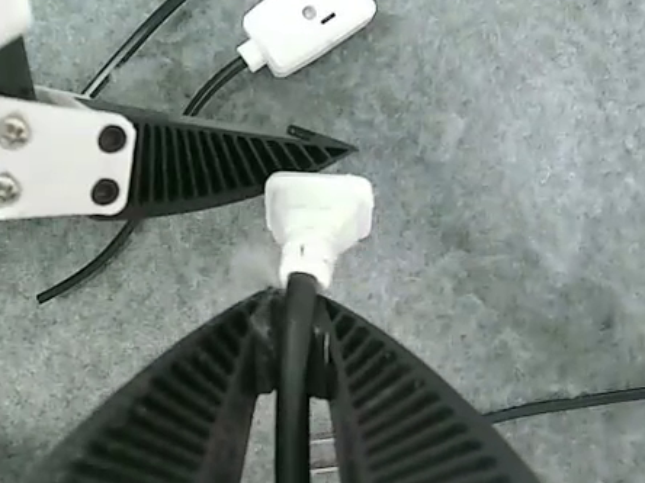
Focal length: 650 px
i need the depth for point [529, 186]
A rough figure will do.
Approx. 29 centimetres
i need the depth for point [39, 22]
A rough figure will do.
Approx. 27 centimetres
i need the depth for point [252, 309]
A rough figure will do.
Approx. 12 centimetres
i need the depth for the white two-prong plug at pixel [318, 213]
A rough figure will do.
Approx. 15 centimetres
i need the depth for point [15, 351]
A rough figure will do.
Approx. 28 centimetres
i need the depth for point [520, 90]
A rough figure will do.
Approx. 29 centimetres
